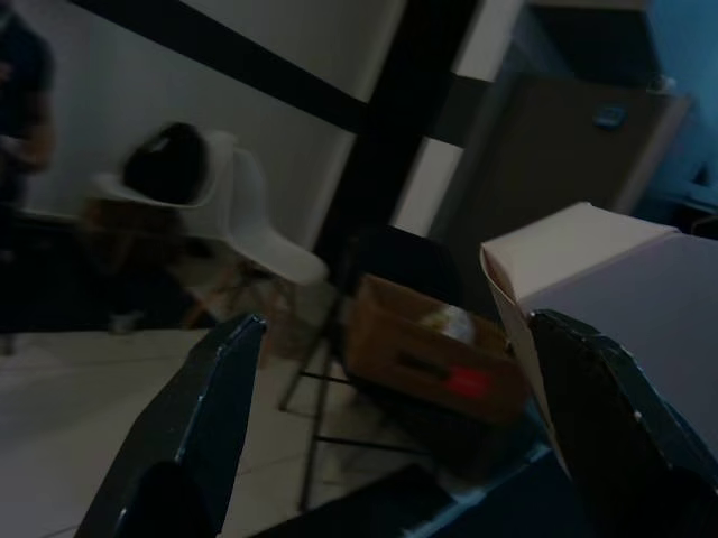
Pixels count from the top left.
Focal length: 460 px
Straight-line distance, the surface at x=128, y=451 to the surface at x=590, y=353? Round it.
Around 8 cm, point to point.
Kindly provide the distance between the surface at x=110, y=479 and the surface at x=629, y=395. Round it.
Approximately 8 cm.
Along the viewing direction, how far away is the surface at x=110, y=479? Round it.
Close to 6 cm.
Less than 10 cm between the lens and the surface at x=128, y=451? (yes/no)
Yes.
